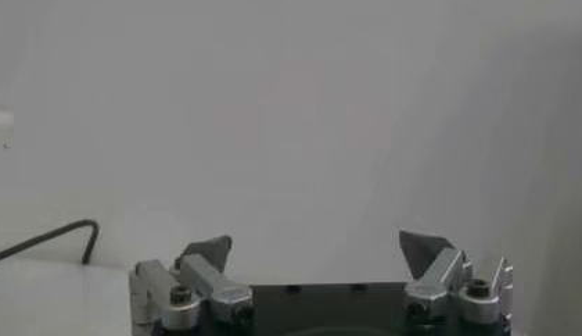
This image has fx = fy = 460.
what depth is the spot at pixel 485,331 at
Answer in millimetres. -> Roughly 147 millimetres
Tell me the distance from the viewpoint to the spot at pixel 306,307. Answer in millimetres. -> Roughly 159 millimetres
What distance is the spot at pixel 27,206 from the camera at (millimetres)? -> Roughly 557 millimetres
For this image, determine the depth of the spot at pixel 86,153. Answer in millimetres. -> Roughly 548 millimetres
